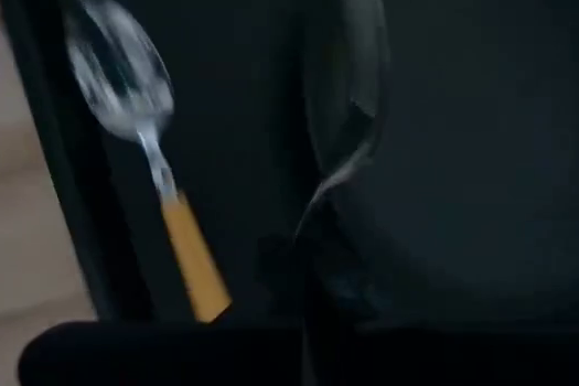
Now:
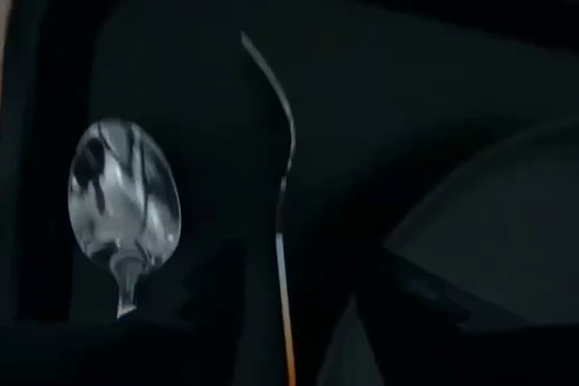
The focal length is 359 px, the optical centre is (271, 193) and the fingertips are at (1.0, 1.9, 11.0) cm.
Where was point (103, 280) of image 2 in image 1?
[129, 151]
